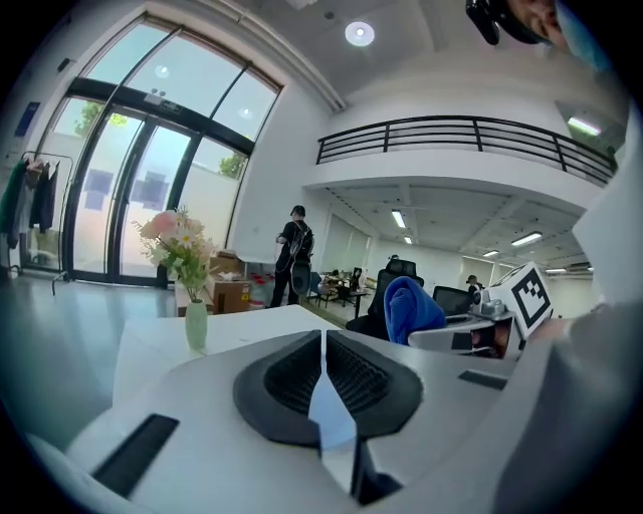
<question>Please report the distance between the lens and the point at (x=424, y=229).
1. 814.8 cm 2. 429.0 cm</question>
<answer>2</answer>
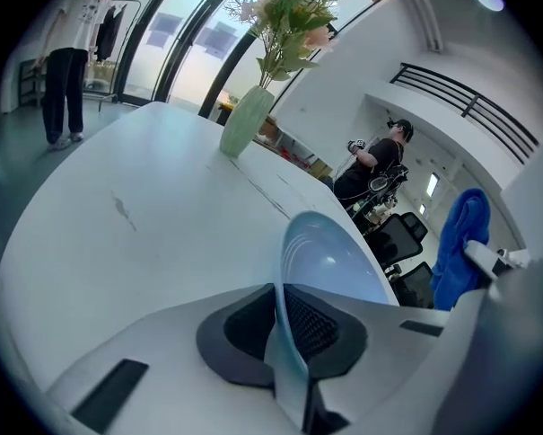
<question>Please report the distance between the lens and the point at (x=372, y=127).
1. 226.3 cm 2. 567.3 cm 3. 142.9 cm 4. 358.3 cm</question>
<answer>1</answer>
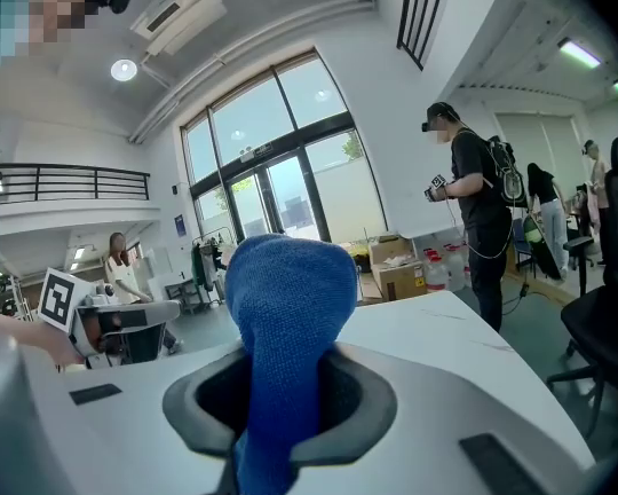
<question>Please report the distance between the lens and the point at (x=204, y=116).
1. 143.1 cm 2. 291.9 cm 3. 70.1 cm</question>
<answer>2</answer>
